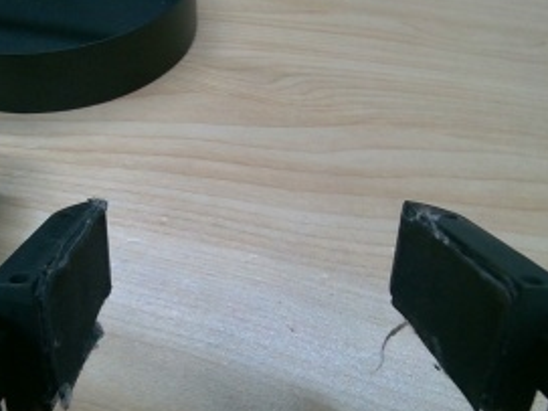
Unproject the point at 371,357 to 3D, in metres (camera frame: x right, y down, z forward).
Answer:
(0.029, 0.046, 0.137)

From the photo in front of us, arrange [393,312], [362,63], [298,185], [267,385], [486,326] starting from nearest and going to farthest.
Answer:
[486,326], [267,385], [393,312], [298,185], [362,63]

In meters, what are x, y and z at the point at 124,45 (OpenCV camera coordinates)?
(-0.065, -0.069, 0.184)

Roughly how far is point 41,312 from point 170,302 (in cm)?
7.9

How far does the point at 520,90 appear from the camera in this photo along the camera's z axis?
0.773 ft

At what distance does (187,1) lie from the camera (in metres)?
0.209

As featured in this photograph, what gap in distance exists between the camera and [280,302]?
144 mm

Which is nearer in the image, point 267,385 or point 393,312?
point 267,385

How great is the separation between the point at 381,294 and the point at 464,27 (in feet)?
0.635

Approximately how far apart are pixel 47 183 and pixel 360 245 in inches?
4.81

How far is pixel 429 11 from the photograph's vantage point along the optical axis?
280mm

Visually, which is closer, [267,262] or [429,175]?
[267,262]

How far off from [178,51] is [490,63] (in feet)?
0.536

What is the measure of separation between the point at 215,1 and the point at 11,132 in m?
0.148

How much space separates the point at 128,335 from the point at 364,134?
0.131 m

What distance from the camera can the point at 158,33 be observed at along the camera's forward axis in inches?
7.70

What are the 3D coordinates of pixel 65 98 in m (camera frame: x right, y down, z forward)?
(-0.092, -0.048, 0.186)

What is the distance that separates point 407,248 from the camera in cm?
9.6

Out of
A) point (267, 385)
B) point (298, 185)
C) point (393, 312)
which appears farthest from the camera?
point (298, 185)

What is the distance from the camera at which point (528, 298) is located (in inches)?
2.77

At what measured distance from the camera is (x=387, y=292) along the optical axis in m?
0.152

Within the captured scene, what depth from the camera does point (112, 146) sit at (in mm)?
180

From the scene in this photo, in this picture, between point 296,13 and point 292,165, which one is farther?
point 296,13
